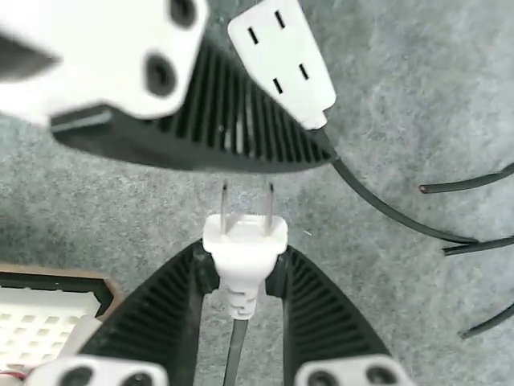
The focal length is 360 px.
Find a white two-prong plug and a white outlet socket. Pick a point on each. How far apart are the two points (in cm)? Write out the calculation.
White two-prong plug: pixel (245, 244), depth ≈ 11.9 cm
White outlet socket: pixel (271, 38), depth ≈ 15.3 cm
Offset in the image plane ≈ 8.2 cm
Depth offset = 15.3 - 11.9 = 3.4 cm
Total distance = sqrt(offset in the image plane^2 + depth offset^2) = sqrt(8.2^2 + 3.4^2) = 8.9 cm
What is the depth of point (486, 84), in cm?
19.1
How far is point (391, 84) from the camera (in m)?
0.184
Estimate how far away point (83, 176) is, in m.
0.181
